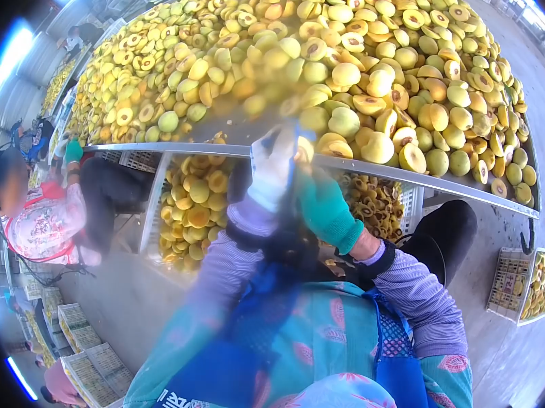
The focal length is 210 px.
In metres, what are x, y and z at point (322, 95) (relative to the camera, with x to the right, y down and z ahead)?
(0.097, -0.219, 0.370)

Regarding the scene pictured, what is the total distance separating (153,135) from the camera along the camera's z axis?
19.31 inches

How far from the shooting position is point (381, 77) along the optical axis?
33.0 cm

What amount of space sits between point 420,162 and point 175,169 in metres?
0.73

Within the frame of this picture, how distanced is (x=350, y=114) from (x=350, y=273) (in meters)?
0.31

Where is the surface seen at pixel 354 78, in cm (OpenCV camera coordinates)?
(16.4, -26.2, 35.2)

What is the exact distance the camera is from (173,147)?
1.473 feet

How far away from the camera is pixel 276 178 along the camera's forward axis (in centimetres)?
26.1

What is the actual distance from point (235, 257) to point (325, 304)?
0.14 metres

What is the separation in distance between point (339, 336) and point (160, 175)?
726 mm

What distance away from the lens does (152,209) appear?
2.188 ft

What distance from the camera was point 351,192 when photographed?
0.58 m

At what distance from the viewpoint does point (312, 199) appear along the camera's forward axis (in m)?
0.25

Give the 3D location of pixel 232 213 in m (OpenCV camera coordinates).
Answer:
(-0.056, 0.013, 0.290)

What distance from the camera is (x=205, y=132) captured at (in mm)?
488

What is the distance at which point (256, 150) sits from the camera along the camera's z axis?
267 mm
